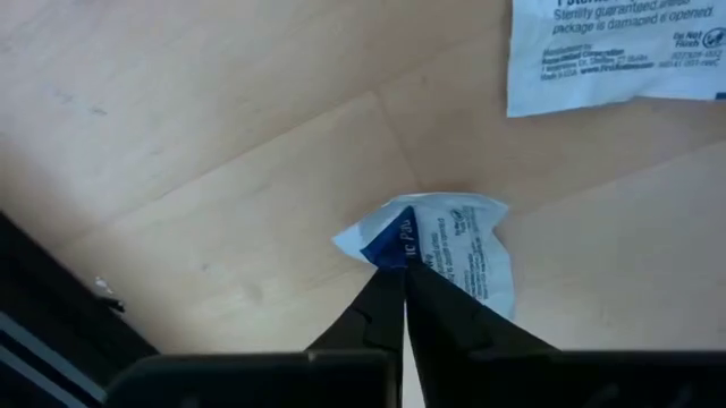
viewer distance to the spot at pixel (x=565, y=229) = 8.3 centimetres
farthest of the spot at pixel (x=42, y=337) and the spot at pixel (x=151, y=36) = the spot at pixel (x=42, y=337)
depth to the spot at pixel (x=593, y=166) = 7.5 centimetres
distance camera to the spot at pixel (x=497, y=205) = 8.2 centimetres
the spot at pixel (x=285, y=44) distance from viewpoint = 6.6 centimetres
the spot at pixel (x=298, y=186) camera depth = 8.1 centimetres
